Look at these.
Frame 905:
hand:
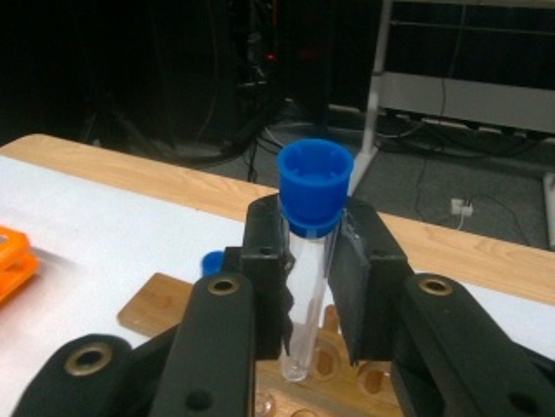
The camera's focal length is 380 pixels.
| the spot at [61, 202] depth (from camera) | 42.4 cm |
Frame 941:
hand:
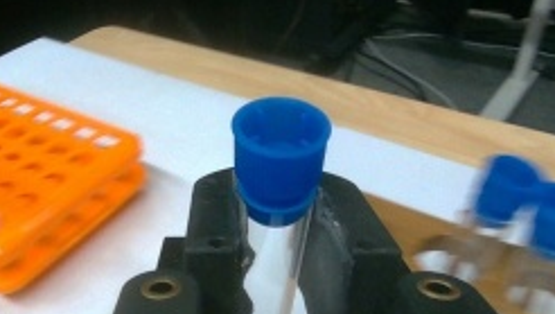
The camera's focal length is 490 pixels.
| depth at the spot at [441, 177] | 34.7 cm |
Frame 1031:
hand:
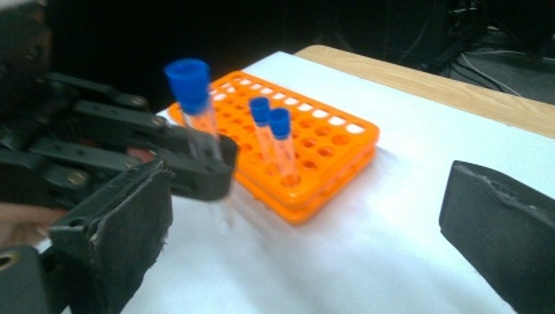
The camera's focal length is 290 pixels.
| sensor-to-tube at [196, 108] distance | 12.9 cm |
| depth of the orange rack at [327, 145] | 27.2 cm |
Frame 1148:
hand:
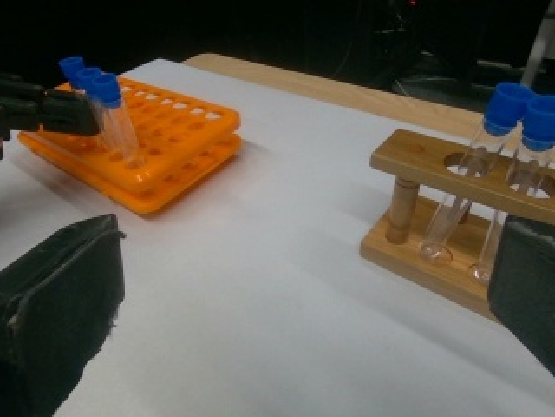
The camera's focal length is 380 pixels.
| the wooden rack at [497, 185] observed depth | 18.2 cm |
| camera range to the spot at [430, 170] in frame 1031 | 29.2 cm |
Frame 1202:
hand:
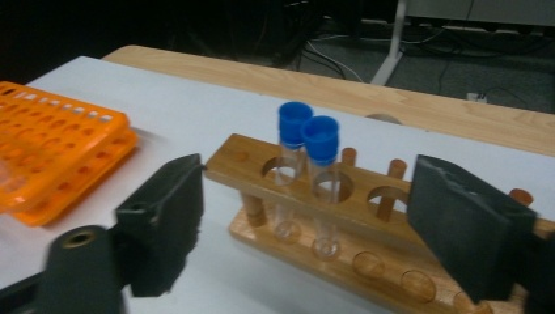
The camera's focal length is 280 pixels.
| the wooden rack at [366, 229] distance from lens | 13.2 cm |
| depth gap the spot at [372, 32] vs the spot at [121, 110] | 149.7 cm |
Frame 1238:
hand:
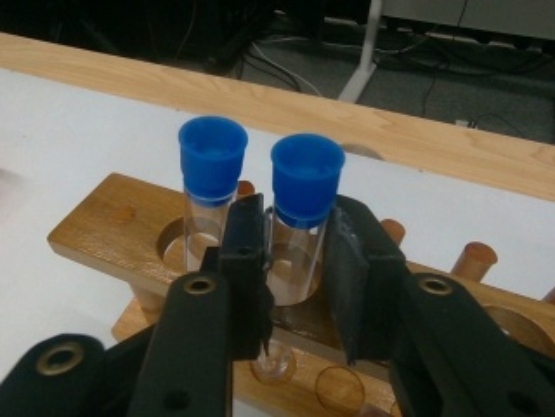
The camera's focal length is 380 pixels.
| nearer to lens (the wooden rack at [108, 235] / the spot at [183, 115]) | the wooden rack at [108, 235] |
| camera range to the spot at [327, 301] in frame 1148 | 24.0 cm |
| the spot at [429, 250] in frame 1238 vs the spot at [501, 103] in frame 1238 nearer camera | the spot at [429, 250] in frame 1238 |
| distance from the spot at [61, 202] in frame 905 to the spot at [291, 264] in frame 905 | 42.3 cm |
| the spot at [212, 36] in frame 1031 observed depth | 115.1 cm |
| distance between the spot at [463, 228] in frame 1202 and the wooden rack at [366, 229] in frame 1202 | 6.1 cm |
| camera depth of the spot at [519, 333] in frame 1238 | 10.2 cm |
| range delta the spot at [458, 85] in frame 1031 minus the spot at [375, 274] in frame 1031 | 19.8 cm |
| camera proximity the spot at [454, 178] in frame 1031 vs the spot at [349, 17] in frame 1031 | the spot at [454, 178] in frame 1031 |
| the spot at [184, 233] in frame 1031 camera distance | 28.3 cm |
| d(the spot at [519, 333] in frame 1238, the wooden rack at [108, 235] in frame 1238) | 12.2 cm |
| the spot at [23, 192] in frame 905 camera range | 44.2 cm |
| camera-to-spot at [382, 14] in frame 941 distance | 205.2 cm |
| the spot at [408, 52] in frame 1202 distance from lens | 161.9 cm |
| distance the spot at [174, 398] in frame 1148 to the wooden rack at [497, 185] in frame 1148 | 19.8 cm |
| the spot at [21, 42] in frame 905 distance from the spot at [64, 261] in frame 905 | 125.1 cm |
